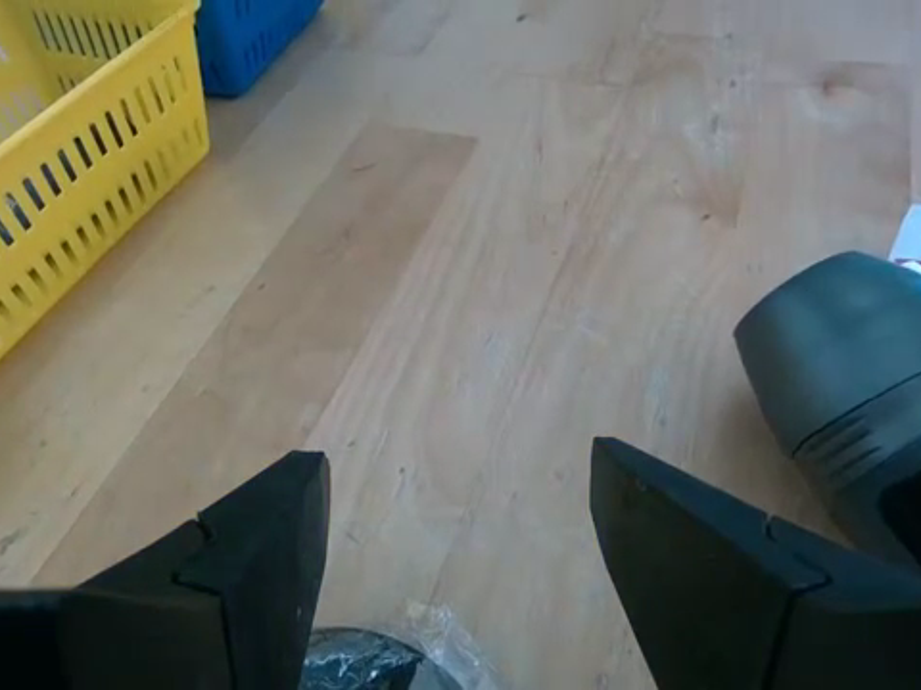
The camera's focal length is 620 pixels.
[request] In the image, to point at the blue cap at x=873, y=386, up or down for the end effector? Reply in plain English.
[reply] Move up in the image.
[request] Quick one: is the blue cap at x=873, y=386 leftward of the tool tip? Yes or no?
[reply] No.
